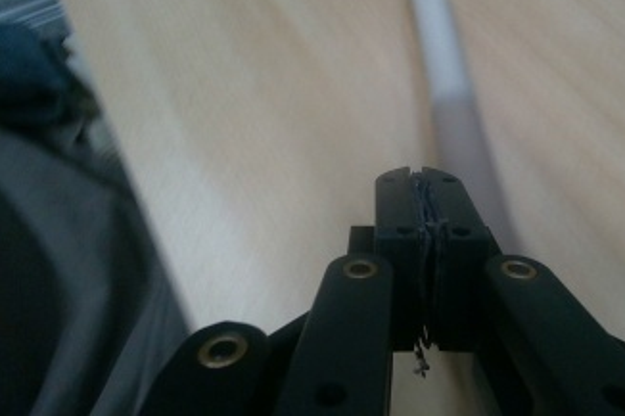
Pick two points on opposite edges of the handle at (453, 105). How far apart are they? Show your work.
Physical size ≈ 1.6 cm
Endpoints: (433, 112), (475, 99)
Apparent size = √((475 − 433)² + (112 − 99)²) = 44 px
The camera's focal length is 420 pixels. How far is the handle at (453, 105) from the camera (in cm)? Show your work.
Distance from the camera = focal length × physical size / apparent size = 420 × 1.6 / 44 = 15.3 cm
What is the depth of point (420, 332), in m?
0.082
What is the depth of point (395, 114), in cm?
15.0
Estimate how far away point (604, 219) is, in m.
0.130
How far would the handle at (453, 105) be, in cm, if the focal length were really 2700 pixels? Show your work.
Distance from the camera = focal length × physical size / apparent size = 2700 × 1.6 / 44 = 98.2 cm
